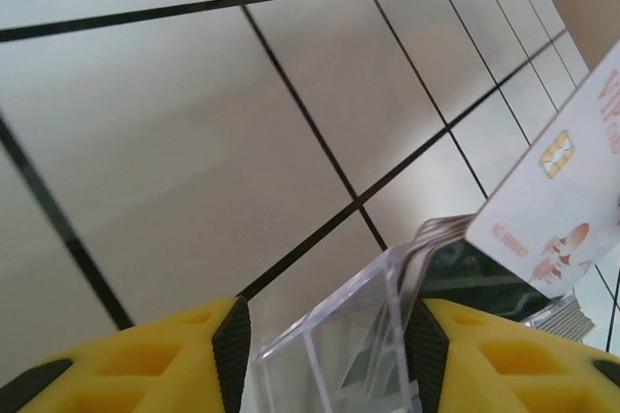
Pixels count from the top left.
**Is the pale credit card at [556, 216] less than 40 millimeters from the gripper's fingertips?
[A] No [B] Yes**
[A] No

